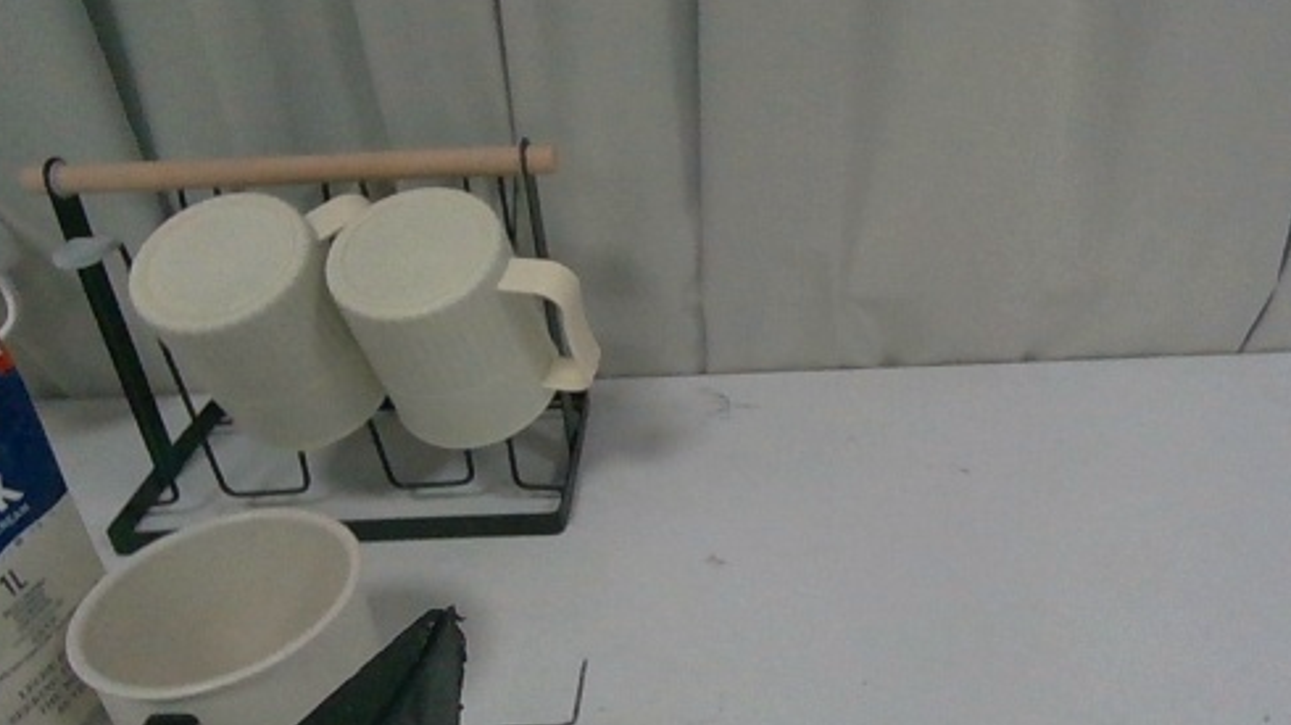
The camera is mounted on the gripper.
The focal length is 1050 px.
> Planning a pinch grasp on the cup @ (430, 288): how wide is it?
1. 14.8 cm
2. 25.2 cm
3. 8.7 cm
3
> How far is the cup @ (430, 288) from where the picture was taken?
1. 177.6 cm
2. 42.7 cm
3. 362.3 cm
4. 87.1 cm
2
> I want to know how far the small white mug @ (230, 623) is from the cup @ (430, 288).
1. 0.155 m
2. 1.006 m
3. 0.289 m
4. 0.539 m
1
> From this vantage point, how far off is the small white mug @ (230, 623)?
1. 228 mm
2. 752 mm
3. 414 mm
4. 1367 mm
3
